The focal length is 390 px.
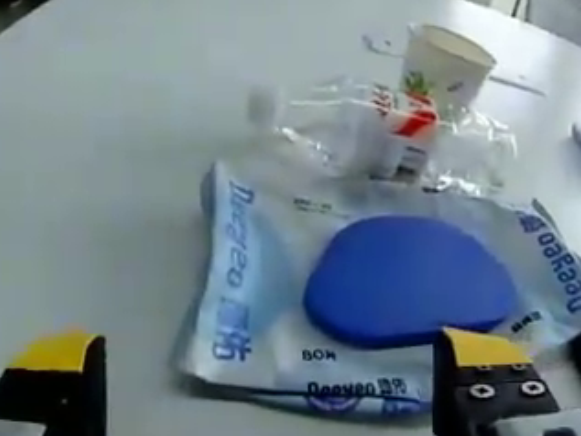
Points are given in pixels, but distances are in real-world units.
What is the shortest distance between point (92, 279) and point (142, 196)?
0.193ft

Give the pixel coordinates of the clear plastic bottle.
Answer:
[378,136]

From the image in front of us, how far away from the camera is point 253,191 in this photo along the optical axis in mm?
198

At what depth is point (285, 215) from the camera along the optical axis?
0.642 feet

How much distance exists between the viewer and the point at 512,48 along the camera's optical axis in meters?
0.614

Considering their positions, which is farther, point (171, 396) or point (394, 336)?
point (394, 336)

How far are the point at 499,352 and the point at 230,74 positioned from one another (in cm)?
29.9

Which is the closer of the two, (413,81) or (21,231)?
(21,231)

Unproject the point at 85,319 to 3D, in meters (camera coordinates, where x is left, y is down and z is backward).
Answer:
(0.087, 0.047, -0.148)

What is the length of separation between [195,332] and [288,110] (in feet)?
0.481

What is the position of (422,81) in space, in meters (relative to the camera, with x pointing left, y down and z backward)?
(-0.096, -0.095, -0.254)

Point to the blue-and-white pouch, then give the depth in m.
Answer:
(255, 292), 0.165 m

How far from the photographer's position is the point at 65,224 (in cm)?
17.9

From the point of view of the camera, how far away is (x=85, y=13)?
384 mm

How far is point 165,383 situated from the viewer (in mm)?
138

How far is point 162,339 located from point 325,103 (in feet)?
0.510

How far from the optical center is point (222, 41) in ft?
1.208

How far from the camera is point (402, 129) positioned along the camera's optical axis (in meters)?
0.209

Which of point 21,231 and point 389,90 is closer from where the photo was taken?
point 21,231
